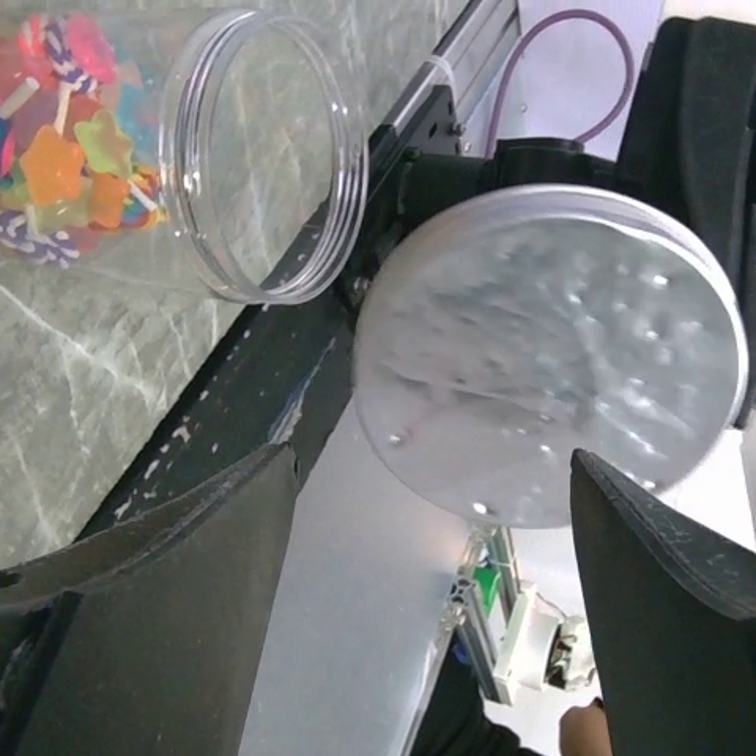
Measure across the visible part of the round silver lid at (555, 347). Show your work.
Real size ≈ 8.2 cm
Opposite edges: (360, 419), (729, 284)
Apparent size = sqrt((729 - 360)^2 + (419 - 284)^2) = 393 px
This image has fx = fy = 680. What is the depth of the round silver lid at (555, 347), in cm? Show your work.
Distance from the camera = focal length * real size / apparent size = 680 * 8.2 / 393 = 14.2 cm
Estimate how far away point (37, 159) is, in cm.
19.0
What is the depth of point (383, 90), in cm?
44.2
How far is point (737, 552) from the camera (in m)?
0.09
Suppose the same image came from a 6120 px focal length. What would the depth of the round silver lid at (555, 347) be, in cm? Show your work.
Distance from the camera = focal length * real size / apparent size = 6120 * 8.2 / 393 = 127.7 cm
